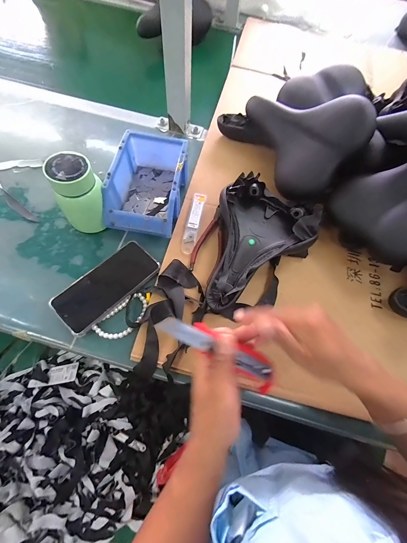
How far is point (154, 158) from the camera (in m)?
0.39
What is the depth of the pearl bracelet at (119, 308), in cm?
36.6
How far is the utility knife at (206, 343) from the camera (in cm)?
27.6
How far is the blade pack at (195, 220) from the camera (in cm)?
42.7
